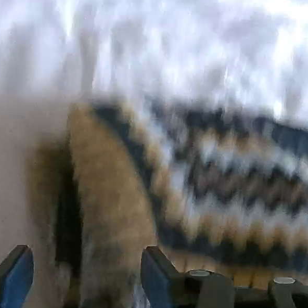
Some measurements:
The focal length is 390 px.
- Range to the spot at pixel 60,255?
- 22.7 cm
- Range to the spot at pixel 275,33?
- 51.6 cm
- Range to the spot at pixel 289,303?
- 8.6 cm
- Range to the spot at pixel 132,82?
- 34.5 cm
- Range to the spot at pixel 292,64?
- 48.4 cm
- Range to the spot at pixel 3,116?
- 27.2 cm
